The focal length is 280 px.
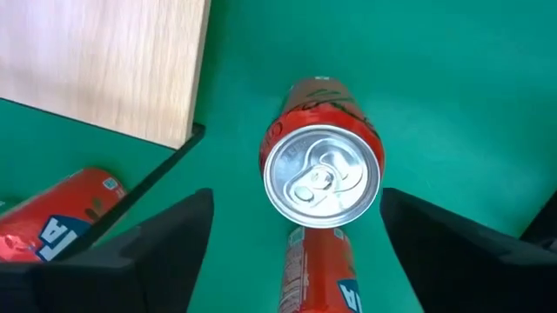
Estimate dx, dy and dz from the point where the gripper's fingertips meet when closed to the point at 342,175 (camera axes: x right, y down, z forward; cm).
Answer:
(2.1, -0.9, 2.8)

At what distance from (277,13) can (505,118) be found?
20.6 cm

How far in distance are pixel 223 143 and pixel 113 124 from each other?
92mm

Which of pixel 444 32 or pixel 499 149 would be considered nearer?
pixel 444 32

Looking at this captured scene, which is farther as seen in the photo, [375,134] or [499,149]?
[499,149]

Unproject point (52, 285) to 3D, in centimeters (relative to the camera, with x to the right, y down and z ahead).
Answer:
(-3.0, 1.7, 3.7)

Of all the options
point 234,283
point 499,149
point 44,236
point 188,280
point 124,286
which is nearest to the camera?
point 124,286

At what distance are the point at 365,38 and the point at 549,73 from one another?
0.473ft

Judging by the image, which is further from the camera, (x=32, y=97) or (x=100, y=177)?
(x=100, y=177)

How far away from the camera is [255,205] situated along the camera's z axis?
292 mm

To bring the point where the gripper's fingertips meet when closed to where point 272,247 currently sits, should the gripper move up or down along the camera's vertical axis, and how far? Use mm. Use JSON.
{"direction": "down", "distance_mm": 82}

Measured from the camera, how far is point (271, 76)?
0.786 ft

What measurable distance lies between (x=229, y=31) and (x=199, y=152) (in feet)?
0.374

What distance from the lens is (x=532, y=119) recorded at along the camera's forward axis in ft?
0.757

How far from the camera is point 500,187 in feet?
0.836

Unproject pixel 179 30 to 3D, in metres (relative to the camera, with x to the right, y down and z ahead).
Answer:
(-0.065, -0.084, 0.188)

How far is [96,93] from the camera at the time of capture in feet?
0.696

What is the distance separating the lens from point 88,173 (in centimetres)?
27.5

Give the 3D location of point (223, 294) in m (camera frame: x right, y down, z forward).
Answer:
(-0.066, 0.171, 0.347)

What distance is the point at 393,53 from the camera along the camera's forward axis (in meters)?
0.223

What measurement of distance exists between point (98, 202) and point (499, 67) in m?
0.356

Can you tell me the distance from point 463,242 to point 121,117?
22.9 cm

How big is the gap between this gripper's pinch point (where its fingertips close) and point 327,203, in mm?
39

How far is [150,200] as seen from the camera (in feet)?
0.991

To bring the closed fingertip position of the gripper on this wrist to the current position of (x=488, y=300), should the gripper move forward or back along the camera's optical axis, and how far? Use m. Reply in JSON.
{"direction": "back", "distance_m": 0.047}

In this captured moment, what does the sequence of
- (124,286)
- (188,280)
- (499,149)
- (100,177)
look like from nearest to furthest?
(124,286) < (188,280) < (499,149) < (100,177)

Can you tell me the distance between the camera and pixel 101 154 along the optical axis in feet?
0.938
